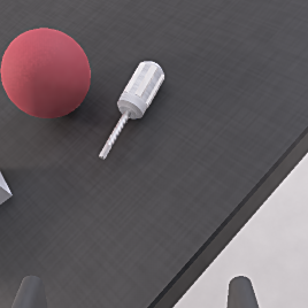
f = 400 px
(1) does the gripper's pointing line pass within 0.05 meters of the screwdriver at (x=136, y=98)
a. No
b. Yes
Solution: b.
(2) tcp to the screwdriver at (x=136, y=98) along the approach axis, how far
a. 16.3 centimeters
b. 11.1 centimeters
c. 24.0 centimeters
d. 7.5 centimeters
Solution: a.
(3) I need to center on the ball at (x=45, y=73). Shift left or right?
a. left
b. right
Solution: a.
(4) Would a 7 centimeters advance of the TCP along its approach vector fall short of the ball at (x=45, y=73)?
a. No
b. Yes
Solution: b.
